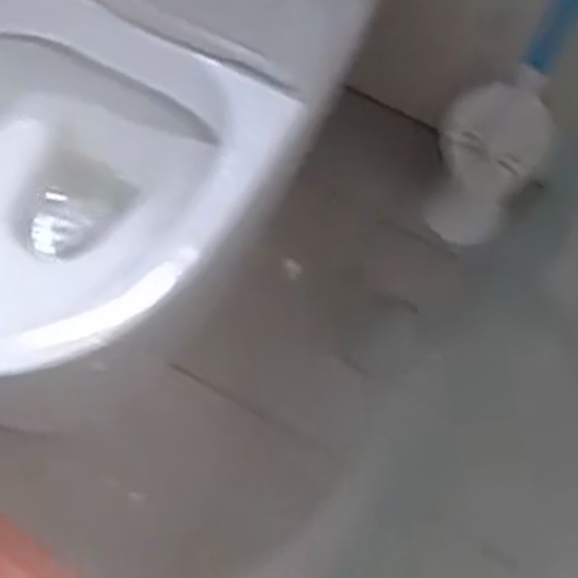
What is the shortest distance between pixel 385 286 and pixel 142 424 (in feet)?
1.201

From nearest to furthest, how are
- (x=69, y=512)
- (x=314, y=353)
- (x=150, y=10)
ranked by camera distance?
(x=150, y=10), (x=69, y=512), (x=314, y=353)

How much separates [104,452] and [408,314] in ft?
1.401

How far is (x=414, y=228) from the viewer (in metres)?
1.501

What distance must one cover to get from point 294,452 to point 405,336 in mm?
205

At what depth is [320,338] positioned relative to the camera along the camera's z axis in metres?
1.519

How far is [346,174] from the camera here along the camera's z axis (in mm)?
1518

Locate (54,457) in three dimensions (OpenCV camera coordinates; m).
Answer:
(-0.280, 0.201, 1.354)

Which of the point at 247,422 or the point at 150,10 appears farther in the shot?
the point at 247,422

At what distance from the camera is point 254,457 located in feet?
4.654

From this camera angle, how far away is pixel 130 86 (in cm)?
116.1

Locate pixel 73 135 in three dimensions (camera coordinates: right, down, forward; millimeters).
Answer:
(-227, -162, 1198)

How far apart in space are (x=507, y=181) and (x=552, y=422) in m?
0.297

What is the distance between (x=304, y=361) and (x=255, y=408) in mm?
89

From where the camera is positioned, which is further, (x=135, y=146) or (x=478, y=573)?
(x=478, y=573)

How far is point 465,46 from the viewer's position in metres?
1.344

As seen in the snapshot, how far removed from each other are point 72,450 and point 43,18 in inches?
20.59

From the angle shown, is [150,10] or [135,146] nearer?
[150,10]

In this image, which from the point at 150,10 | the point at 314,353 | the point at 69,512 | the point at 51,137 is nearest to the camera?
the point at 150,10

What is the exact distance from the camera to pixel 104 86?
117.2 cm

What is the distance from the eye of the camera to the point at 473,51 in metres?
1.348

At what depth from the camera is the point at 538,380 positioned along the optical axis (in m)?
1.429

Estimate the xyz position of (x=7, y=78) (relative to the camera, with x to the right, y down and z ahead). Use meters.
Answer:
(-0.291, -0.217, 1.169)
